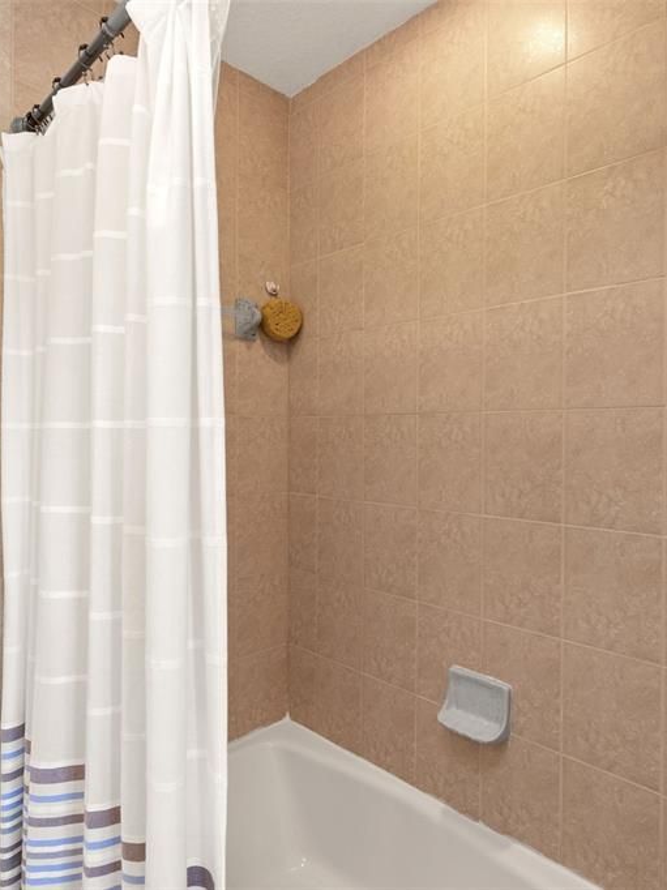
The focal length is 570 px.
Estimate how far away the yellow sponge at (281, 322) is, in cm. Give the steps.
Edges: (278, 295), (278, 343)
Physical size ≈ 14.9 cm
Size in pixels = 343 - 295 = 48 px
Distance = focal length * physical size / size in pixels = 570 * 14.9 / 48 = 176.9 cm
